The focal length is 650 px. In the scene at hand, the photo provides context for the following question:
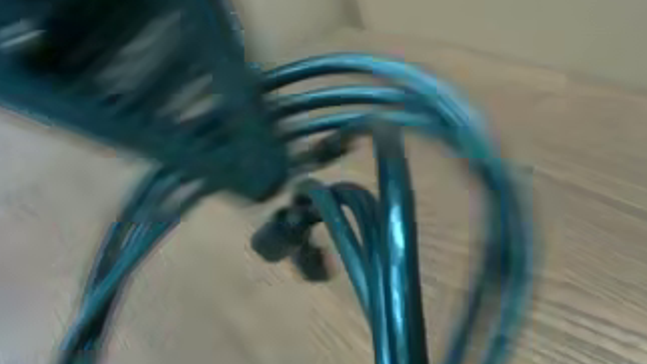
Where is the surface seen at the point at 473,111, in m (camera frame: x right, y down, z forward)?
(0.167, -0.079, 0.704)

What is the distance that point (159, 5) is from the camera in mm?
159

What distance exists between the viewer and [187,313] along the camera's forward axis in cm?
57.7

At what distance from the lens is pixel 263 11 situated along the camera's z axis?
1057 millimetres

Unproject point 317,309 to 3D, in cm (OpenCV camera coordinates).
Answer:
(-0.3, 10.0, 51.6)

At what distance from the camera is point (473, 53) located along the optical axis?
2.767 ft

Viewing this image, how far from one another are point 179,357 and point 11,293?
11.20 inches

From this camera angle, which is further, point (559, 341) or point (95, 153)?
point (95, 153)

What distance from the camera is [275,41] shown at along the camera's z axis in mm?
1082

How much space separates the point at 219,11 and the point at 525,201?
16.94 inches

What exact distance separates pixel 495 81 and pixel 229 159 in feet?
2.10

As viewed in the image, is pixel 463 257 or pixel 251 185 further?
pixel 463 257

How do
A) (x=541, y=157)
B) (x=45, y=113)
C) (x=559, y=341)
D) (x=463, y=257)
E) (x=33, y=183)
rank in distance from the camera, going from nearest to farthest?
(x=45, y=113)
(x=559, y=341)
(x=463, y=257)
(x=541, y=157)
(x=33, y=183)

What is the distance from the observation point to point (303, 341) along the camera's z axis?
491mm

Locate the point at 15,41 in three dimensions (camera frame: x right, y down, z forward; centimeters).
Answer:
(-6.7, -3.1, 15.6)

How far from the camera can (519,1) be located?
28.53 inches

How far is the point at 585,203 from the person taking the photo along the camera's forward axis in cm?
50.4

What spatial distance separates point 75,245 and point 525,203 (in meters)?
0.50

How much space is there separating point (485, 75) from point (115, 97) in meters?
0.67

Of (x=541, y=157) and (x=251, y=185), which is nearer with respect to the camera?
(x=251, y=185)

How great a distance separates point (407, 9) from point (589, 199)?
0.52 metres

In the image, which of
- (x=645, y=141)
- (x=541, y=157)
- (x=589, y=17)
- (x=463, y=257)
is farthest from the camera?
(x=589, y=17)

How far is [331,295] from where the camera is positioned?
52.4cm
